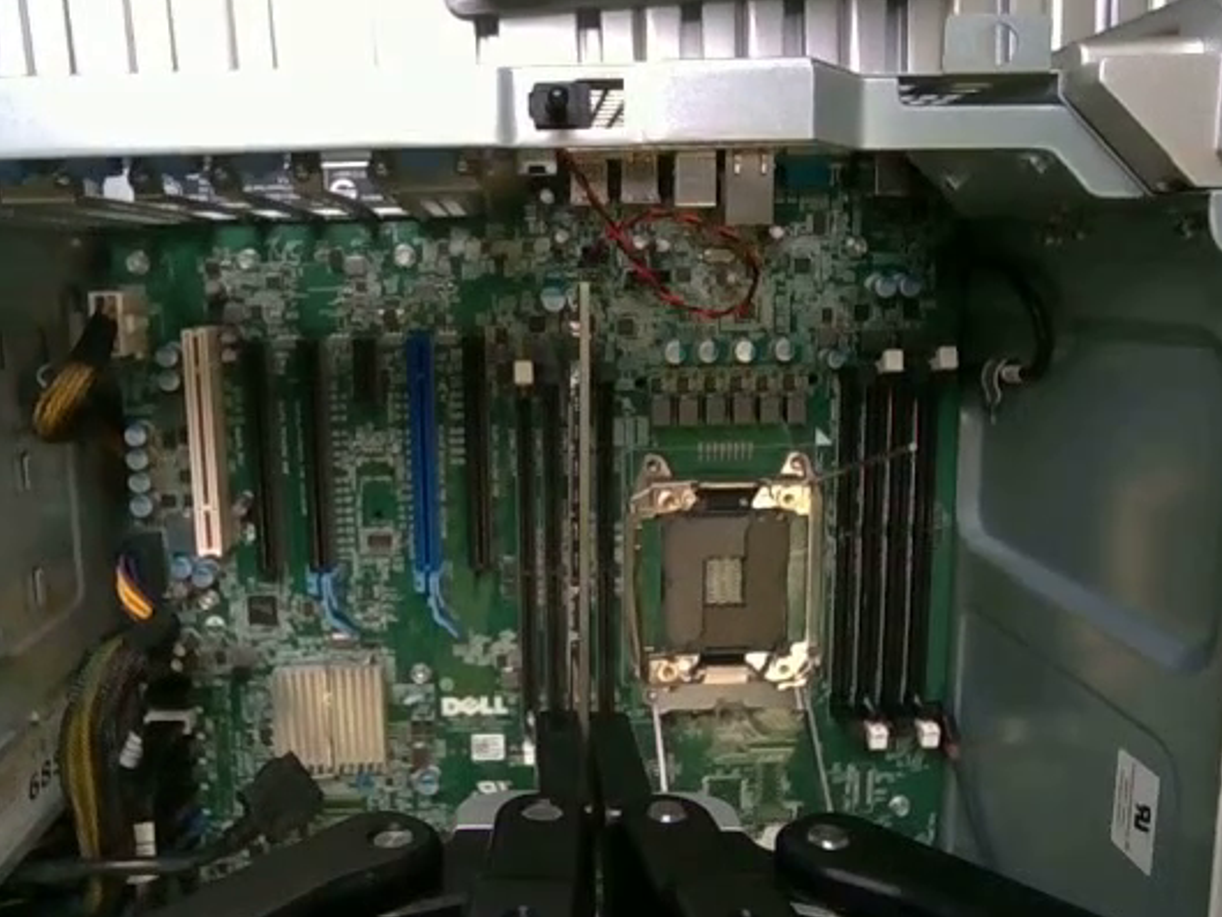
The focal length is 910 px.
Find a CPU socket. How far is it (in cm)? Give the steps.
Location: (731, 636)
Endpoints: (724, 481), (724, 698)
Apparent size = 698 - 481 = 217 px
Actual size: about 8.6 cm
Depth = focal length * actual size / apparent size = 910 * 8.6 / 217 = 36.1 cm
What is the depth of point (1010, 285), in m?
0.310
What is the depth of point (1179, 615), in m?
0.236
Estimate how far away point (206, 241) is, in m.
0.341
